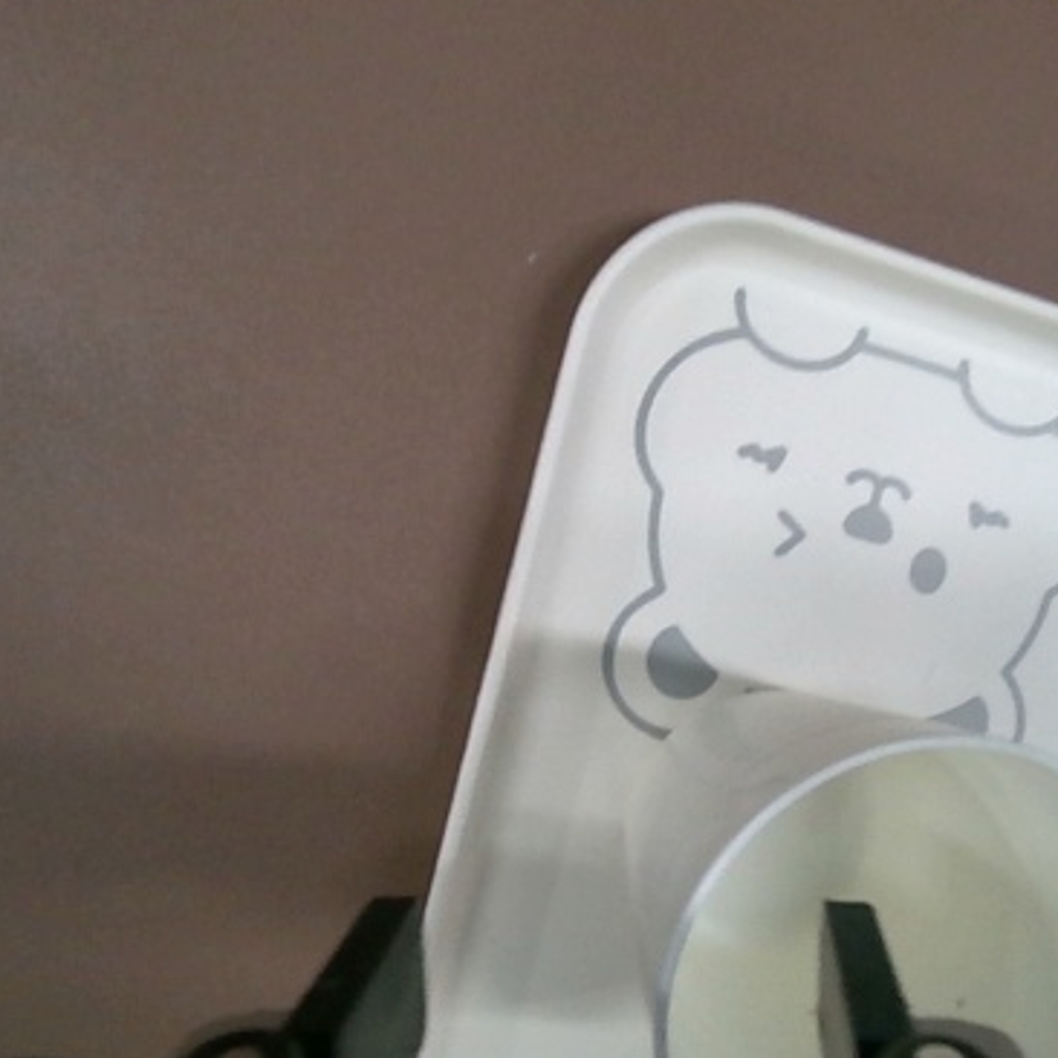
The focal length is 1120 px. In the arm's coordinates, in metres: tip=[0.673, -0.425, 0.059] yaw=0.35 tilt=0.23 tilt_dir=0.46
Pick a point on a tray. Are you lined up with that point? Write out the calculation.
Tray: pixel (842, 469)
Going straight down, the gripper lands at: (618, 994)
Error right in the image ≈ 0.057 m
Error up in the image ≈ 0.078 m
Image right, in the arm's axes = (cos(yaw), sin(yaw)) = (cos(0.35), sin(0.35)) = (0.939, 0.343)
Image up, in the arm's axes = (-sin(yaw), cos(yaw)) = (-0.343, 0.939)
Move = error right × image right + error up × image up = 0.057 × (0.939, 0.343) + 0.078 × (-0.343, 0.939) = (0.027, 0.093) m
Goal = tip + move = (0.673, -0.425) + (0.027, 0.093) = (0.700, -0.332) m
Distance to move = √(0.027² + 0.093²) = 0.097 m
Lined up (within 0.02 m)? 0.097 ≥ 0.02, so no
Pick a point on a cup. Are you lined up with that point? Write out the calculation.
Cup: pixel (1016, 891)
Going straight down, the gripper lands at: (618, 994)
Error right in the image ≈ 0.074 m
Error up in the image ≈ 0.003 m
Image right, in the arm's axes = (cos(yaw), sin(yaw)) = (cos(0.35), sin(0.35)) = (0.939, 0.343)
Image up, in the arm's axes = (-sin(yaw), cos(yaw)) = (-0.343, 0.939)
Move = error right × image right + error up × image up = 0.074 × (0.939, 0.343) + 0.003 × (-0.343, 0.939) = (0.068, 0.028) m
Goal = tip + move = (0.673, -0.425) + (0.068, 0.028) = (0.741, -0.397) m
Distance to move = √(0.068² + 0.028²) = 0.074 m
Lined up (within 0.02 m)? 0.074 ≥ 0.02, so no
